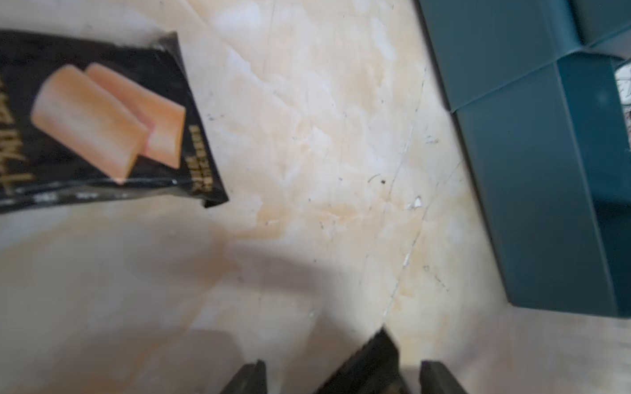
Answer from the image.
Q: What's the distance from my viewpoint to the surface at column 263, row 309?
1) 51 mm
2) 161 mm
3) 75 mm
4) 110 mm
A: 4
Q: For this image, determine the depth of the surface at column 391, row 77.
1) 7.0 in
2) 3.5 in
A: 1
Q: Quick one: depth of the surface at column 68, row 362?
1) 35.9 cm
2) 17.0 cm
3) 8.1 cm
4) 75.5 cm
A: 3
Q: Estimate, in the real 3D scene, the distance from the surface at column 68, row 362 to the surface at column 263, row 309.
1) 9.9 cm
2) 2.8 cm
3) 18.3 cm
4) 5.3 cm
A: 4
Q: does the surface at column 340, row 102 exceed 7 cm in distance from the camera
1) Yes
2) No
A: 1
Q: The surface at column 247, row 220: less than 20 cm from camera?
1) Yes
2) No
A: 1
